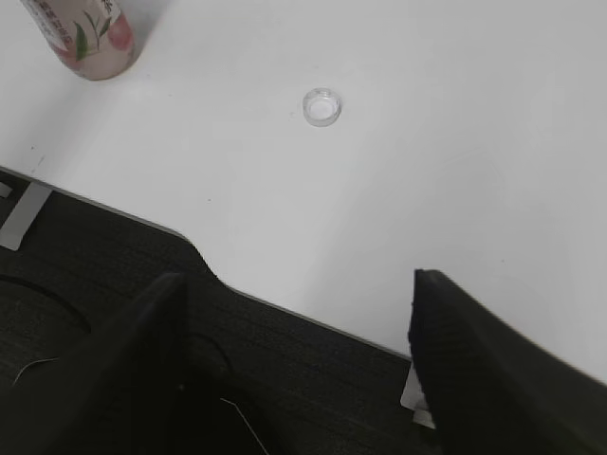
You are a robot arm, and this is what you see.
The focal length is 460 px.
What is the range offset of the spot at [393, 391] behind the spot at [400, 109]? Use m. 0.649
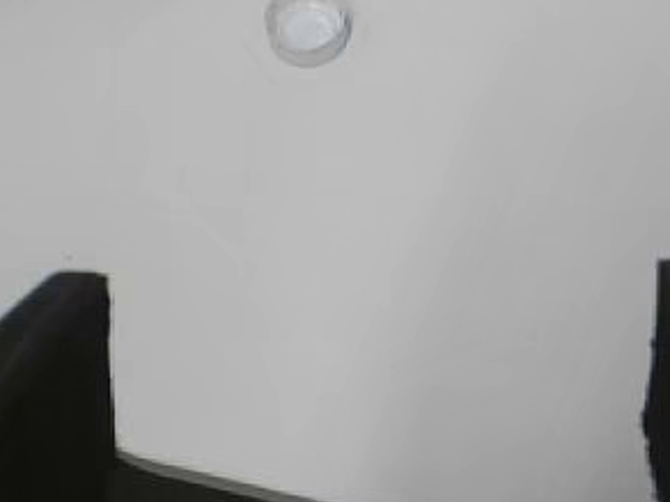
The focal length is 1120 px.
What is the range offset of the spot at [223, 244] behind the spot at [56, 402]? Use m. 0.275
